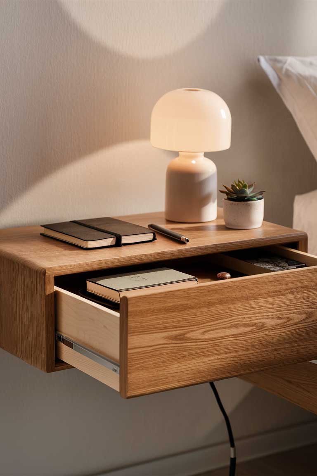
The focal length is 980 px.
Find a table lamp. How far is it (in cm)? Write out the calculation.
Position in the image: (190, 140)
Opposite edges: (190, 87), (191, 222)
Size in pixels = sqrt((191 - 190)^2 + (222 - 87)^2) = 135 px
True size: about 25.9 cm
Depth = focal length * true size / size in pixels = 980 * 25.9 / 135 = 188.0 cm
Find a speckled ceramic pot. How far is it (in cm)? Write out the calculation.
Position in the image: (243, 214)
Opposite edges: (223, 215), (263, 213)
Size in pixels = sqrt((263 - 223)^2 + (215 - 213)^2) = 40 px
True size: about 7.7 cm
Depth = focal length * true size / size in pixels = 980 * 7.7 / 40 = 188.7 cm
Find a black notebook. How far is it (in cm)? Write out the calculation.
Position in the image: (98, 232)
Opposite edges: (43, 231), (154, 234)
Size in pixels = sqrt((154 - 43)^2 + (234 - 231)^2) = 111 px
True size: about 20.4 cm
Depth = focal length * true size / size in pixels = 980 * 20.4 / 111 = 180.1 cm
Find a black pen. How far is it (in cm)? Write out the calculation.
Position in the image: (168, 232)
Opposite edges: (147, 224), (188, 241)
Size in pixels = sqrt((188 - 147)^2 + (241 - 224)^2) = 44 px
True size: about 8.2 cm
Depth = focal length * true size / size in pixels = 980 * 8.2 / 44 = 182.6 cm
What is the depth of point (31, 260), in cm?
166.6
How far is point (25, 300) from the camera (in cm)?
168.7
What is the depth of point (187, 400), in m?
2.247
